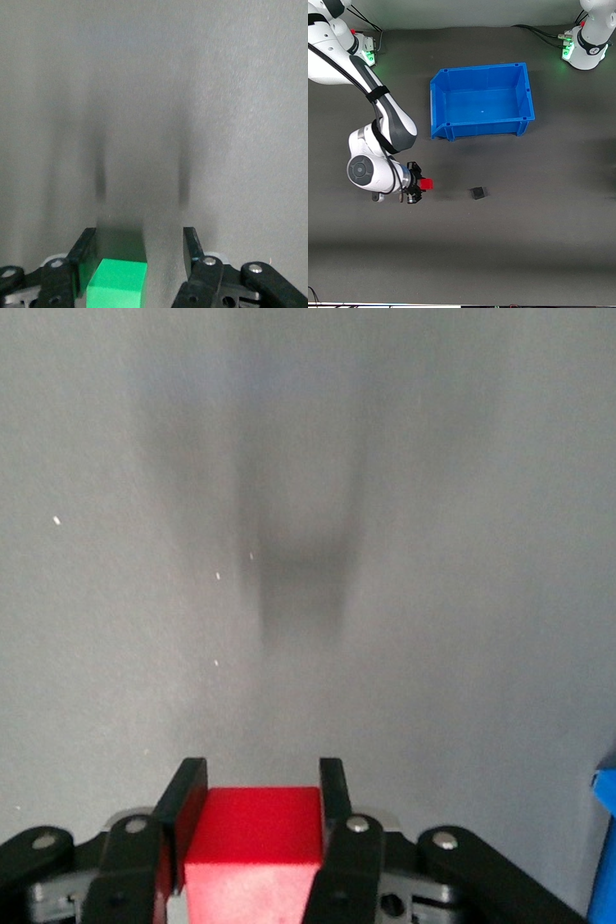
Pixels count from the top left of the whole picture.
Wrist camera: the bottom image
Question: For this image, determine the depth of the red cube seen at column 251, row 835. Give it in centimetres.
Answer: Looks like 12.8 cm.

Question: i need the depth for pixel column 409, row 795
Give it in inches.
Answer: About 11.0 in from the camera.

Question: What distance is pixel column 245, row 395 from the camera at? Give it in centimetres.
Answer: That's 19.6 cm.

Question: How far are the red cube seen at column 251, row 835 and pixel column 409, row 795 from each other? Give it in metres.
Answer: About 0.174 m, straight-line.

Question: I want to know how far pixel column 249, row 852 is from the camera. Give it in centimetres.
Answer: About 12.1 cm.

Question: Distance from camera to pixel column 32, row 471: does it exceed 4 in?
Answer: yes

